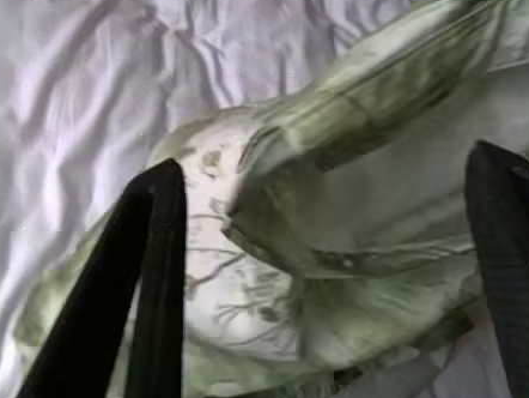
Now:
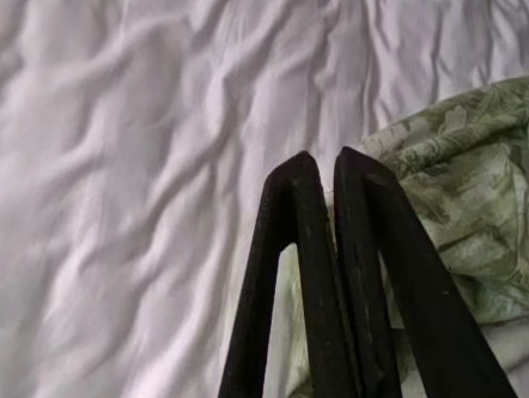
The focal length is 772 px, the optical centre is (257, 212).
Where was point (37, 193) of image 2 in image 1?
out of view
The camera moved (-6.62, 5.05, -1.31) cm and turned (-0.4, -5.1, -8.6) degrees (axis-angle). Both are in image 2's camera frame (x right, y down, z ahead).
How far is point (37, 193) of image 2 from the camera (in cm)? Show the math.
In image 1: out of view, so can't triangulate
Depth by eye ≈ 53.4 cm
